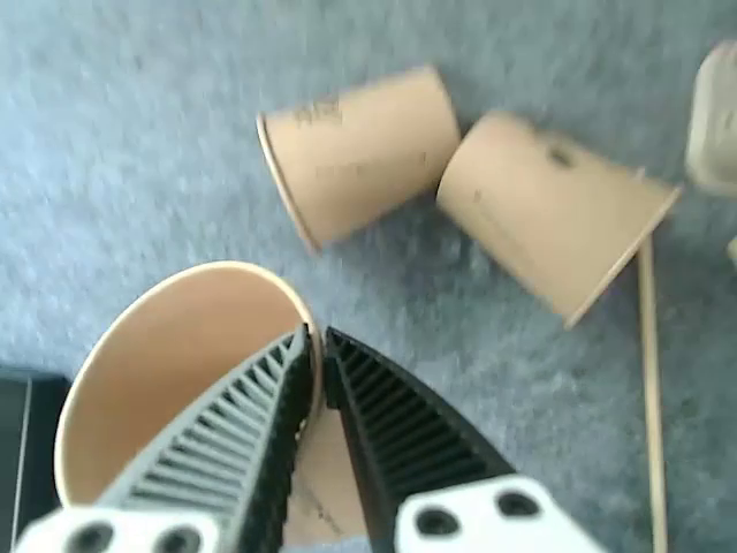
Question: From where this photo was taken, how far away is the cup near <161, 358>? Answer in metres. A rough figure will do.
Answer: 0.18 metres

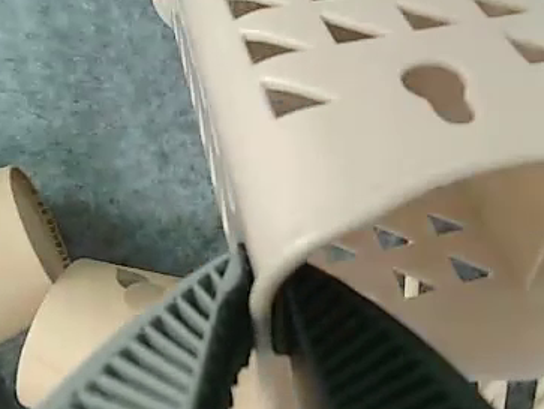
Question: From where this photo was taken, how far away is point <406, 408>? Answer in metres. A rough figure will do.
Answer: 0.09 metres

